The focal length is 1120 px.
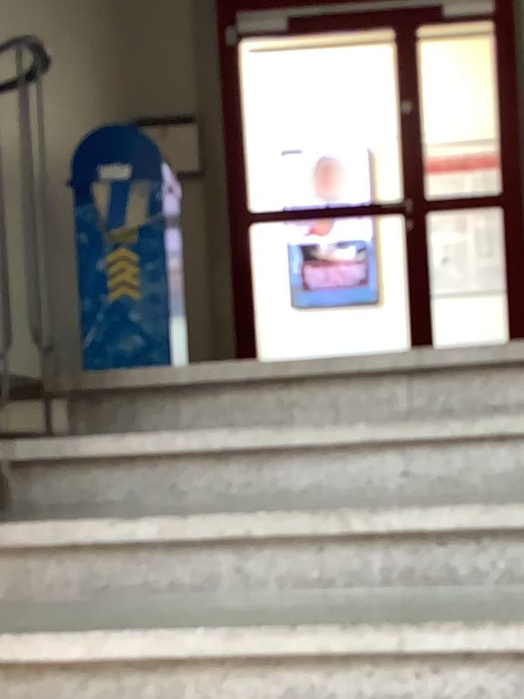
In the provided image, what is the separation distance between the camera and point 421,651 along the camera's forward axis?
179 centimetres

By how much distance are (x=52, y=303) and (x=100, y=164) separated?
5.16 feet

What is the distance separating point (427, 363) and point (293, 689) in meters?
1.04

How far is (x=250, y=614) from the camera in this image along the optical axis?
195 cm

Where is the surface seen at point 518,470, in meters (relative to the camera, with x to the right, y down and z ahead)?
(0.53, 0.25, 2.28)

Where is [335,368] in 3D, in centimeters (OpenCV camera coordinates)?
(18, 4, 267)

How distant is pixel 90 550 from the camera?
2250 mm

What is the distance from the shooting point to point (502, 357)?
2.67 meters

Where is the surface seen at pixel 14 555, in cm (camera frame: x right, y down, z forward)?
(-50, 42, 230)

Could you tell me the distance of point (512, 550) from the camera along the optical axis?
6.70ft

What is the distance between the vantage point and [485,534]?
2.10 metres

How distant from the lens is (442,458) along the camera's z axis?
235 centimetres

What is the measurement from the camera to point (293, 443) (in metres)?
2.47

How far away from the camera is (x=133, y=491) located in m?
2.43
